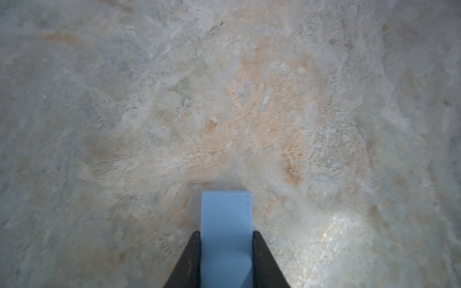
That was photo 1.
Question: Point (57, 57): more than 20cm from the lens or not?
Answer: no

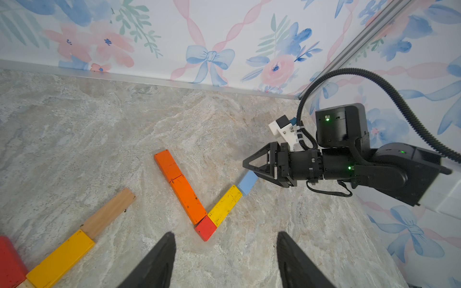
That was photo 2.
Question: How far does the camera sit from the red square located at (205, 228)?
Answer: roughly 30.1cm

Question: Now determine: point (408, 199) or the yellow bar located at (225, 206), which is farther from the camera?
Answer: the yellow bar located at (225, 206)

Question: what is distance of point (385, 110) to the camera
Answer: roughly 54.3cm

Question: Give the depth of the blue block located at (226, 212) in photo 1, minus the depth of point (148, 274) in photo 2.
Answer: 2.7cm

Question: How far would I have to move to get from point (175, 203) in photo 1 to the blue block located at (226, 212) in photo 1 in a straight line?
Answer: roughly 3.4cm

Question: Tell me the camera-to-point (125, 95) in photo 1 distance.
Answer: roughly 11.0cm

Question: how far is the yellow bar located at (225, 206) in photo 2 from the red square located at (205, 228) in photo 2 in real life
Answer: roughly 5.8cm

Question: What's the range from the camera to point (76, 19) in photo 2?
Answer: roughly 30.0cm

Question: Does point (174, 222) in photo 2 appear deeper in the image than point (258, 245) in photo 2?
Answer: no

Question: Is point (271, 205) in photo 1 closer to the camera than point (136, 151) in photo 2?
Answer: yes

